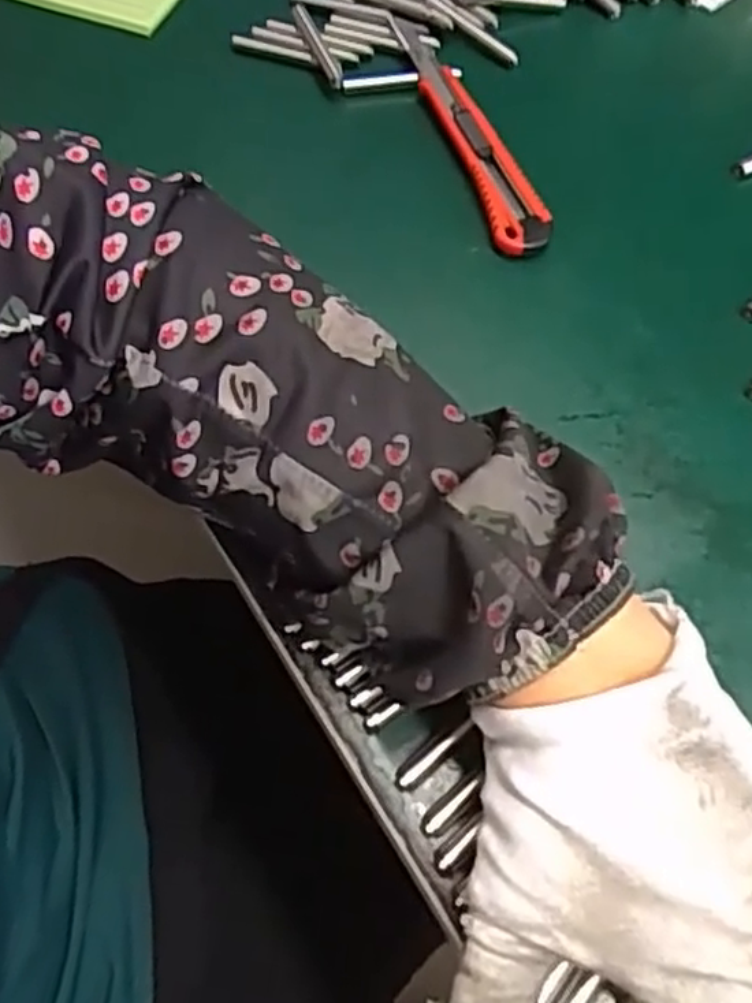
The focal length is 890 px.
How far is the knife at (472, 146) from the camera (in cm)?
41.7
